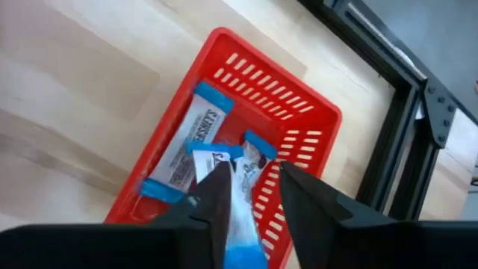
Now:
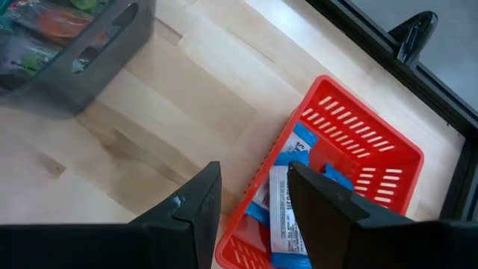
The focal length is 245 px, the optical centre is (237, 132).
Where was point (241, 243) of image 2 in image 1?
hidden
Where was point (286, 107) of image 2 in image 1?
hidden
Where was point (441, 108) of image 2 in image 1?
[372, 59]
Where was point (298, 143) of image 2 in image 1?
[209, 111]
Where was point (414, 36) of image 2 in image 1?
out of view
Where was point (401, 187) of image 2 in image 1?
[319, 149]
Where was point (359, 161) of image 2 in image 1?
[283, 123]
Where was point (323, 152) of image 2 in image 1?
[241, 118]
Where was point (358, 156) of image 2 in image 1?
[281, 118]
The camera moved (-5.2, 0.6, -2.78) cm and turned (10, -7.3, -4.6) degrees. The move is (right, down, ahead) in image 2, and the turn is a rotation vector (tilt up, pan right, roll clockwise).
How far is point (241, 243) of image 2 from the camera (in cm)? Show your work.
Match in image 1: hidden, so can't triangulate
Depth ≈ 19.0 cm
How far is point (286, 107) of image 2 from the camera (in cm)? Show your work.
Match in image 1: hidden, so can't triangulate
Depth ≈ 23.8 cm
